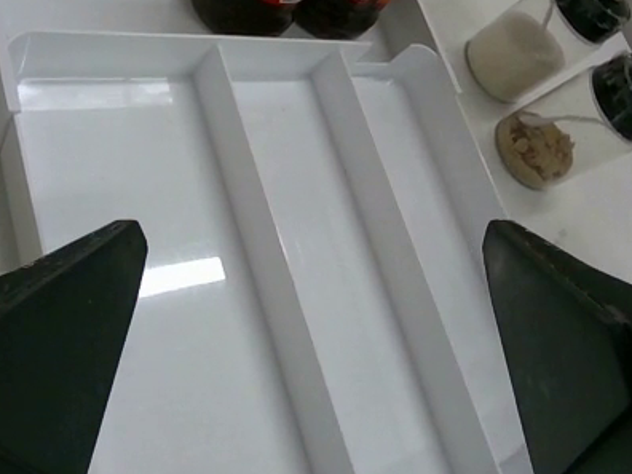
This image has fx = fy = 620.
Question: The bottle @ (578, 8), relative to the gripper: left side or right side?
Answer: Right.

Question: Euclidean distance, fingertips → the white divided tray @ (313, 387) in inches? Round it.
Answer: Approx. 6 inches.

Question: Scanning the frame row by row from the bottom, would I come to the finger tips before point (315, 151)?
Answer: Yes.

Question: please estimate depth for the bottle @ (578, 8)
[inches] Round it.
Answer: Approx. 17 inches.

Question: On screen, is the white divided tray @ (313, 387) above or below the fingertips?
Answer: Below.

